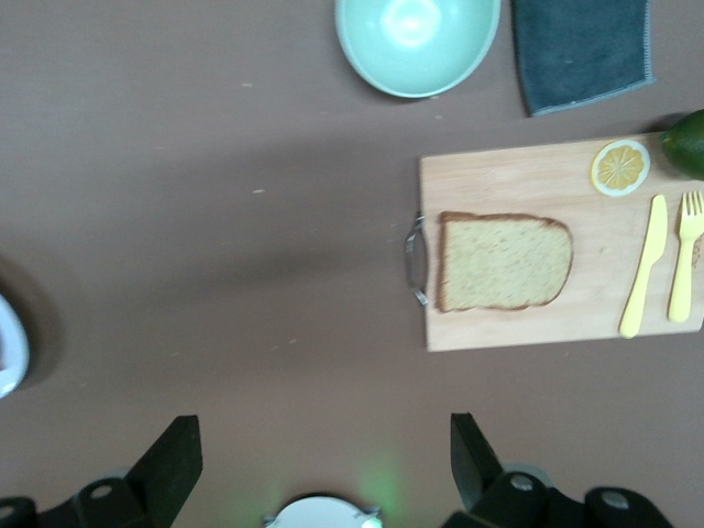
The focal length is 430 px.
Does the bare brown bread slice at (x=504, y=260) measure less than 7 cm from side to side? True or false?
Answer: False
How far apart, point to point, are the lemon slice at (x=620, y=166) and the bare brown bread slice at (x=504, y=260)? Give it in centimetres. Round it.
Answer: Roughly 15 cm
